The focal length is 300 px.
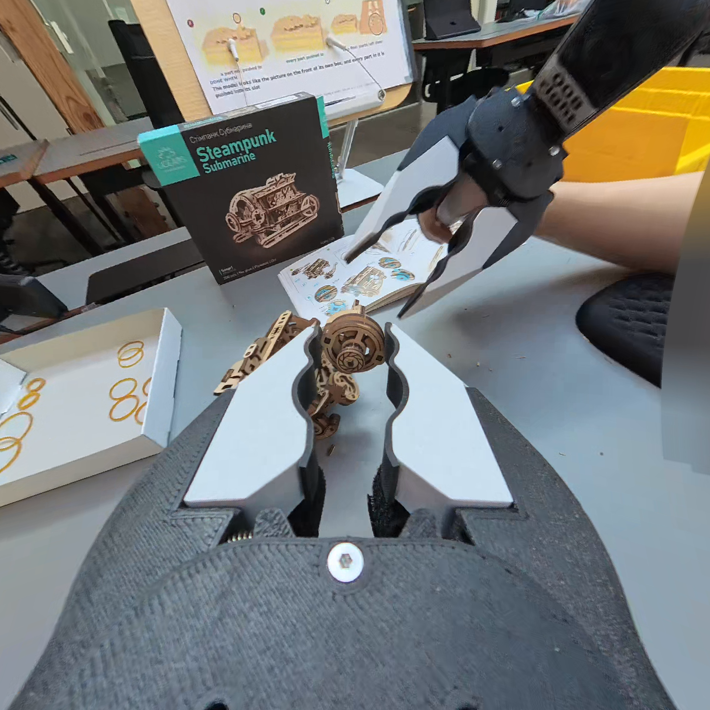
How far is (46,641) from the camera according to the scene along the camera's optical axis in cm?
18.4

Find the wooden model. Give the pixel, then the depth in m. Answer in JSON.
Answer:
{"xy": [330, 388], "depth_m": 0.203}

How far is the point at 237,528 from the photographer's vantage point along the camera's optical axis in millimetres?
62

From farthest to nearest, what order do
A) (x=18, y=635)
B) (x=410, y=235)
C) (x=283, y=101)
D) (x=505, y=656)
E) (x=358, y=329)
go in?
(x=410, y=235) > (x=283, y=101) > (x=18, y=635) > (x=358, y=329) > (x=505, y=656)

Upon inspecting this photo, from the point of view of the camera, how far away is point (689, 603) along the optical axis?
0.528ft

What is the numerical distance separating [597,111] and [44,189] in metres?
2.120

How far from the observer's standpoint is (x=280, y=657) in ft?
0.133

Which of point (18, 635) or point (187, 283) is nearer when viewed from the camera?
point (18, 635)

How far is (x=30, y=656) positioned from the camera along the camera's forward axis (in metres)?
0.180

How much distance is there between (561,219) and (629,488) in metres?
0.238

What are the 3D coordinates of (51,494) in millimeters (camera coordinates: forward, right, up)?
(247, -251, -115)

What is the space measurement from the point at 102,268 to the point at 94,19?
4010 mm

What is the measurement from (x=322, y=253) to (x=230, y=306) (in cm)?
14.2

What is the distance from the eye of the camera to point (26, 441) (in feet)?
0.929

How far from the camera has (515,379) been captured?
0.263 metres

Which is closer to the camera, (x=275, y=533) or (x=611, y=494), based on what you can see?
(x=275, y=533)

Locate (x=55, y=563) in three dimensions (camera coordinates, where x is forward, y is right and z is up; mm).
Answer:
(212, -213, -148)

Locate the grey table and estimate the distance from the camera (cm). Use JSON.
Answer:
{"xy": [538, 403], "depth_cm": 24.5}

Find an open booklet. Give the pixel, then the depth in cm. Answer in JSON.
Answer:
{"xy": [345, 276], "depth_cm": 37.4}

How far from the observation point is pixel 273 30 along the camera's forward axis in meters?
0.370
